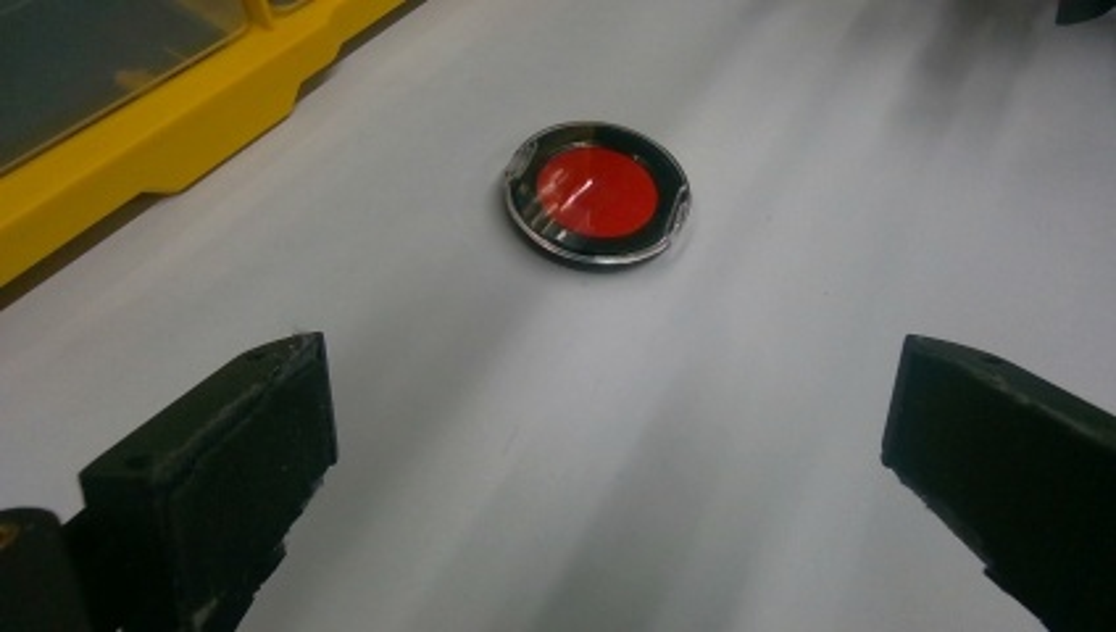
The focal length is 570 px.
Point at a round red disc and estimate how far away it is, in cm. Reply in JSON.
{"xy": [598, 190], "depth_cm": 19.4}
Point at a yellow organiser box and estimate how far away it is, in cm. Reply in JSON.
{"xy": [148, 82], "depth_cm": 17.3}
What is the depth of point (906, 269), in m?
0.199
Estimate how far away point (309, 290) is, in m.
0.172
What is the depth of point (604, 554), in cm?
14.3
